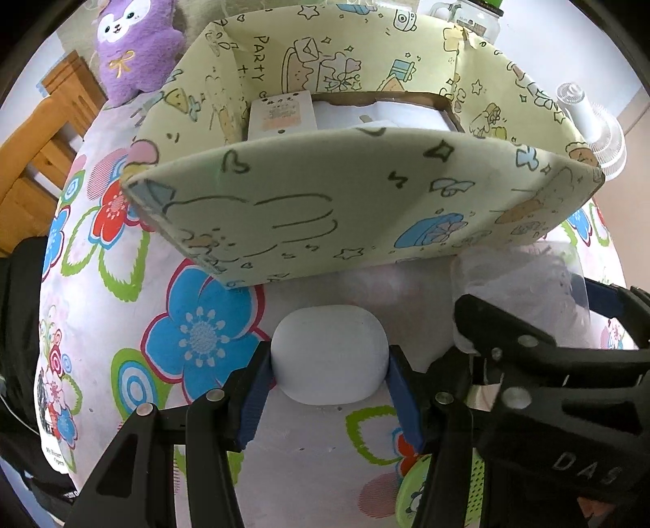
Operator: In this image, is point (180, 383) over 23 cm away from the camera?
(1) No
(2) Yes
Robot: 1
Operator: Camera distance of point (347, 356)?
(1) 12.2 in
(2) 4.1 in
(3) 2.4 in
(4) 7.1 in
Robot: 2
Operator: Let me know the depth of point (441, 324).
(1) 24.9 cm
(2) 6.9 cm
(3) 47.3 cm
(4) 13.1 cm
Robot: 4
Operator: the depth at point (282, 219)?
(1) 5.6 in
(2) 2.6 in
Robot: 2
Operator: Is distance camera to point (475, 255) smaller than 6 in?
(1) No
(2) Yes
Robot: 2
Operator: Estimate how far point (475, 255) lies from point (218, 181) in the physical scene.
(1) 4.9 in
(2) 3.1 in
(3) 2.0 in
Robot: 1
